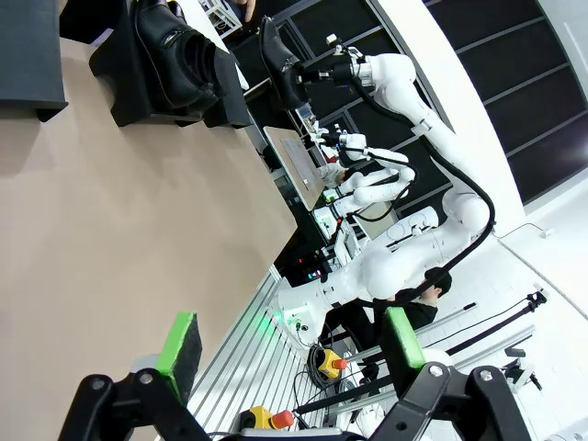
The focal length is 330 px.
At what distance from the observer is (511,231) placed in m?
3.81

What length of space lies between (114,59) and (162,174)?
8.99 inches

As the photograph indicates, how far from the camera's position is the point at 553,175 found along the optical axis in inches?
138.71

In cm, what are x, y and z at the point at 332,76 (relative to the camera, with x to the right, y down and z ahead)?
(10.6, -41.0, 85.3)

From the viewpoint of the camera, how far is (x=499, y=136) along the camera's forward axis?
11.949 ft

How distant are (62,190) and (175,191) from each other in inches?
10.06

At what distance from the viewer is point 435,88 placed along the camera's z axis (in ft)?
12.27

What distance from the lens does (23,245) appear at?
0.26 metres

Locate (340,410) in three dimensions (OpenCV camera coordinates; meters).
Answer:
(0.148, 0.583, 0.935)

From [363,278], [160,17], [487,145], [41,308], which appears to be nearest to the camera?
[41,308]

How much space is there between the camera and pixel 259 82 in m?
4.45

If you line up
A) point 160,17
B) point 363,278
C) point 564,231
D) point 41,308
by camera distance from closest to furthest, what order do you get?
point 41,308
point 160,17
point 363,278
point 564,231

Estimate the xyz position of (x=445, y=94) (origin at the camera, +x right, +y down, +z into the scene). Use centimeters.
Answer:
(193.0, -167.4, 372.2)

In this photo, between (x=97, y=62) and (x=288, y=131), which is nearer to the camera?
(x=97, y=62)

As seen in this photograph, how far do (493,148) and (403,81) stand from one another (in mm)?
3759

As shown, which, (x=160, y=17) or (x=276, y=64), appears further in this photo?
(x=276, y=64)

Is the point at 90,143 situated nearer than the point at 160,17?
Yes

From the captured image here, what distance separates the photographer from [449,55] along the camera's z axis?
357.6 centimetres

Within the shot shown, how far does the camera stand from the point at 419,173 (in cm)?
430.2

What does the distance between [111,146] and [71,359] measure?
33.2 cm

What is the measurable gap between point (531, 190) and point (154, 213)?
4.70 meters

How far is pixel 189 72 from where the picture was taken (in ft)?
1.61

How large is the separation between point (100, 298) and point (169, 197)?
262 millimetres
